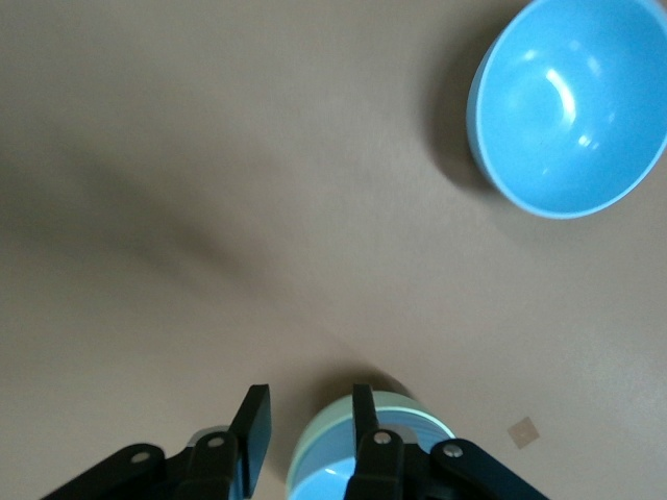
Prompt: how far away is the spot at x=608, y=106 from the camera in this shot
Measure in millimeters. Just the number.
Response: 273

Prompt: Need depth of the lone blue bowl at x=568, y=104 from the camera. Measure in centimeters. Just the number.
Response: 28.1

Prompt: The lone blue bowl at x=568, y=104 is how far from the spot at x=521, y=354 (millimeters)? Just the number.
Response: 201

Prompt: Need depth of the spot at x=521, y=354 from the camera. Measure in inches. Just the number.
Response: 13.5

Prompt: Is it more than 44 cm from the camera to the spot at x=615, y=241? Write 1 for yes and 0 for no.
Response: 0

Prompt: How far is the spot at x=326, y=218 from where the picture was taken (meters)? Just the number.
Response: 0.291

